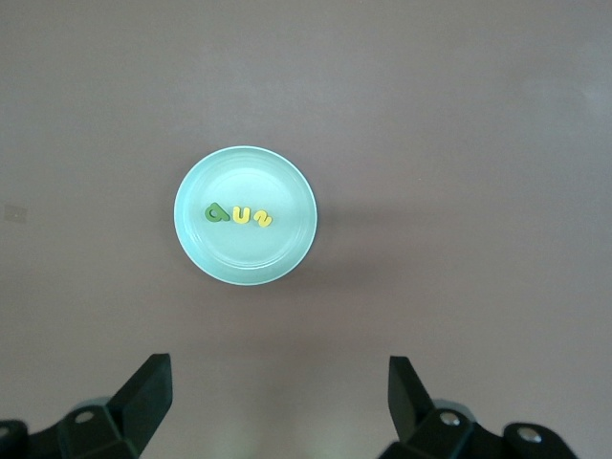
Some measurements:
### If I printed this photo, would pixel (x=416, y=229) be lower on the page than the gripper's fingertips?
no

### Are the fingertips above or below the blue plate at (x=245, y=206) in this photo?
below

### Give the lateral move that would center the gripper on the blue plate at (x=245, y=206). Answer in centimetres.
7.7 cm left

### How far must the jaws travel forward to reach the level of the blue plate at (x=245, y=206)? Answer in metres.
0.381 m

